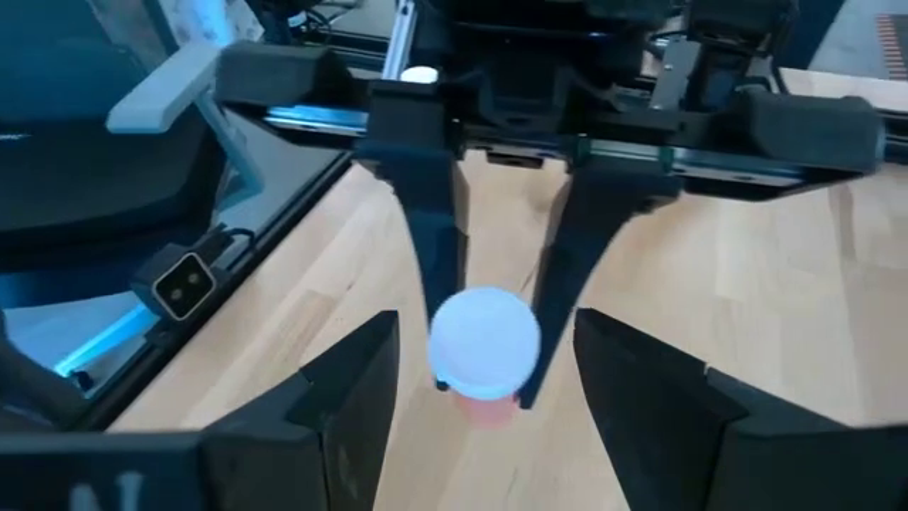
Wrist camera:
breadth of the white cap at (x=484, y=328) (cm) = 2.5
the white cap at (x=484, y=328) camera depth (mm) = 106
